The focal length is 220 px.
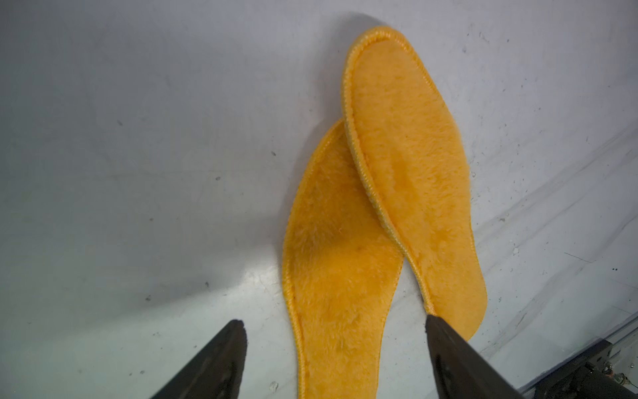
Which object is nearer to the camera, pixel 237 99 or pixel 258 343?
pixel 237 99

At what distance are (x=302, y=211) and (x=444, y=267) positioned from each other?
0.12 metres

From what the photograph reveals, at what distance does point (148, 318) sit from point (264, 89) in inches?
4.49

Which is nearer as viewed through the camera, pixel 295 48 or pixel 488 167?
pixel 295 48

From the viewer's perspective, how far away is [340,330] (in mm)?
141

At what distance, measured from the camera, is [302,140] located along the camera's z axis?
11.3 cm

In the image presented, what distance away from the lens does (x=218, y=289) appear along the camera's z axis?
11.5cm

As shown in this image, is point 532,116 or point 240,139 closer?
point 240,139

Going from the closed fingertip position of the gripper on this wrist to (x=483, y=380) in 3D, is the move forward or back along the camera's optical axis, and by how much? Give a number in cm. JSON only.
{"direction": "back", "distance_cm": 3.4}

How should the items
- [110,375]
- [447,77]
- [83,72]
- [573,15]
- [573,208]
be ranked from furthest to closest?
1. [573,208]
2. [573,15]
3. [447,77]
4. [110,375]
5. [83,72]

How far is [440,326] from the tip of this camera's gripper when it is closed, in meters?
0.04

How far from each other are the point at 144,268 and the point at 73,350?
0.141 feet

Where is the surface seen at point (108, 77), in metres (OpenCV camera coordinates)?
(-0.081, -0.042, 0.081)

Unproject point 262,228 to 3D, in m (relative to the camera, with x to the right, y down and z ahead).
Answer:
(-0.034, 0.014, 0.116)

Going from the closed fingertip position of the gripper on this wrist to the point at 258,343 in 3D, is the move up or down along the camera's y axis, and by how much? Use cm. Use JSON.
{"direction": "down", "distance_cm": 2.8}

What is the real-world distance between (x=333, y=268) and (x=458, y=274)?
11.0 centimetres

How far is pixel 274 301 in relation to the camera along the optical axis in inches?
5.06

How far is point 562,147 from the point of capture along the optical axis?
20.4cm

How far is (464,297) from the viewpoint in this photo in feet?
0.61

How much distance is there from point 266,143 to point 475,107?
5.52 inches

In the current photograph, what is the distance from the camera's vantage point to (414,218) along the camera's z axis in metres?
0.14

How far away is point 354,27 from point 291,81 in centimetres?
4.0

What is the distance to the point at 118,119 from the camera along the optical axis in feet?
0.28

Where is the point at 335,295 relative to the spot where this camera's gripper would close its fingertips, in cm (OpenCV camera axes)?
(0.3, 0.2, 3.8)

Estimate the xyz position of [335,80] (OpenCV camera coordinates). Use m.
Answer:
(0.003, -0.056, 0.111)

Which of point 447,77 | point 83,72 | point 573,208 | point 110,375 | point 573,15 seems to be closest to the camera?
point 83,72

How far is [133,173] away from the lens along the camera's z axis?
0.297 feet
